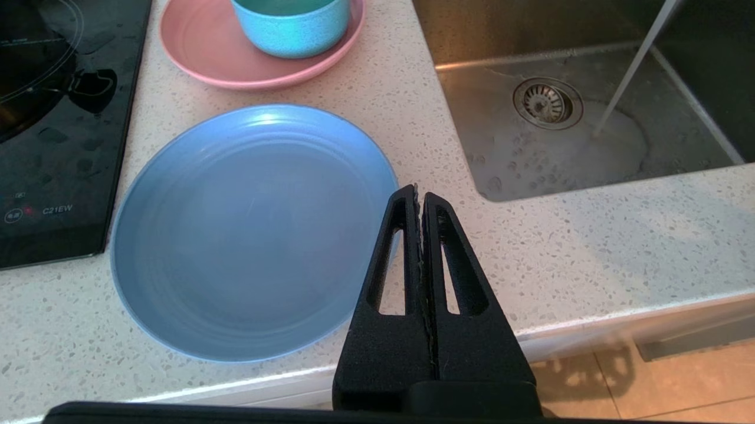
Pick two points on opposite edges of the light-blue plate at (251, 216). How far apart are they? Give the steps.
Physical size ≈ 20.4 cm
Opposite edges: (200, 358), (292, 104)
Apparent size = sqrt((292 - 200)^2 + (358 - 104)^2) = 270 px
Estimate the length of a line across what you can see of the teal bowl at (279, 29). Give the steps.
Physical size ≈ 9.6 cm
Opposite edges: (242, 29), (345, 29)
Apparent size = 345 - 242 = 103 px
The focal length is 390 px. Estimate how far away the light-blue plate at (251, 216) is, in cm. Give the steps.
Depth = focal length * physical size / apparent size = 390 * 20.4 / 270 = 29.5 cm
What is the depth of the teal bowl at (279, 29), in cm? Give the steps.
Depth = focal length * physical size / apparent size = 390 * 9.6 / 103 = 36.3 cm
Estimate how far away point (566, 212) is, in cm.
30.4
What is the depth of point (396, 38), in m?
0.41
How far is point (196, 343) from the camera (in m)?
0.24
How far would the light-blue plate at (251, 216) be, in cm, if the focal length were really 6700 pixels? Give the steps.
Depth = focal length * physical size / apparent size = 6700 * 20.4 / 270 = 506.2 cm
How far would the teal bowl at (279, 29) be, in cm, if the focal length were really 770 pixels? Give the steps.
Depth = focal length * physical size / apparent size = 770 * 9.6 / 103 = 71.8 cm
